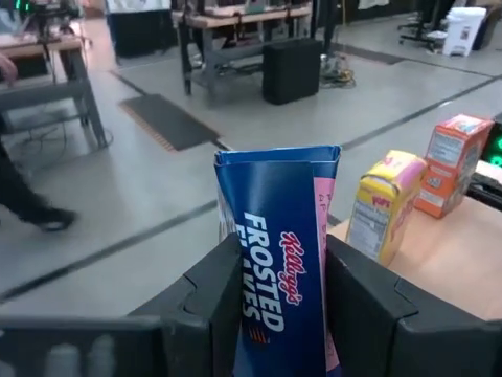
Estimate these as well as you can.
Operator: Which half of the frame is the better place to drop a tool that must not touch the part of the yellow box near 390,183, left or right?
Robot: Left
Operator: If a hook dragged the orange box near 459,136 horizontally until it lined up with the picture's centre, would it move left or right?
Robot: Left
